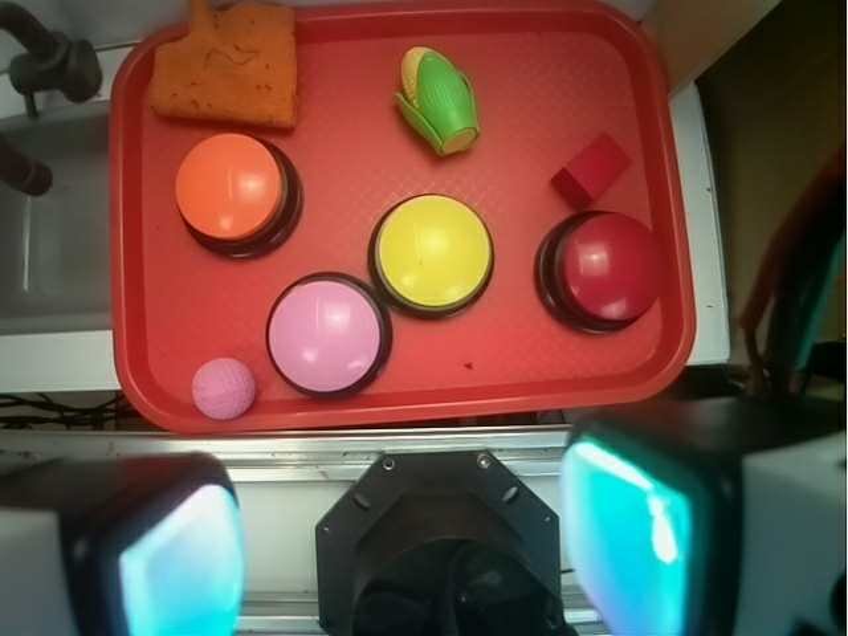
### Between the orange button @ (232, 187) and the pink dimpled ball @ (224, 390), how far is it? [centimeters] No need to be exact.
Around 13 centimeters.

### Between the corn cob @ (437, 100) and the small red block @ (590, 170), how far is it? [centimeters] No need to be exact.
Around 12 centimeters.

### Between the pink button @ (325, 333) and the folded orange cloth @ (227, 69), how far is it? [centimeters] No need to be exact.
Around 19 centimeters.

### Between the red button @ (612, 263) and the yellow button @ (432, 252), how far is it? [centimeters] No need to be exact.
Around 12 centimeters.

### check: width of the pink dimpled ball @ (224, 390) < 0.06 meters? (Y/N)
Y

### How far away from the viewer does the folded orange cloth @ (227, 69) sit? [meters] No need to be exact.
Close to 0.29 meters.

